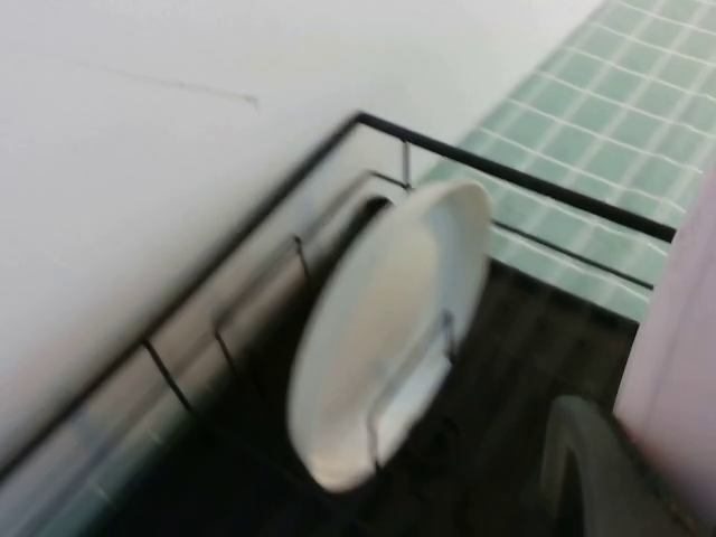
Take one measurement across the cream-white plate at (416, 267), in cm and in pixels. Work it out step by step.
Real span ≈ 18.0 cm
Edge pixels: (316, 480), (454, 181)
Span in pixels = √((454 - 316)² + (480 - 181)²) = 329 px
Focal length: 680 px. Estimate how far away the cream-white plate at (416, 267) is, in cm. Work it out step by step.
Depth = focal length × real span / span in pixels = 680 × 18.0 / 329 = 37.2 cm
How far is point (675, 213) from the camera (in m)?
0.588
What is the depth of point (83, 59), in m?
0.304
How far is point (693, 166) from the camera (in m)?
0.623
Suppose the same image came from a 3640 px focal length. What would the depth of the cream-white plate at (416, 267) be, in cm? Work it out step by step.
Depth = focal length × real span / span in pixels = 3640 × 18.0 / 329 = 199.1 cm
